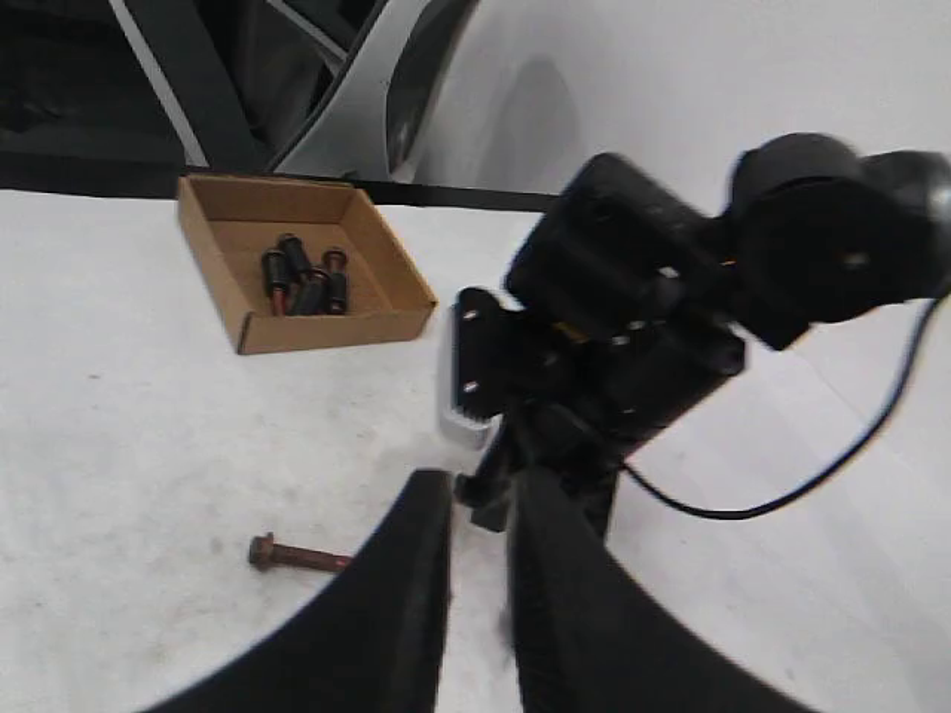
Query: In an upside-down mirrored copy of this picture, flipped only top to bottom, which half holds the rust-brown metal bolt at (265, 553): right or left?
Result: left
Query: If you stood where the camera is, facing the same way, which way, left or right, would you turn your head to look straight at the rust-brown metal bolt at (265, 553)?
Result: left
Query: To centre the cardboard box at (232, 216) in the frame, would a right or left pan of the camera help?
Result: left
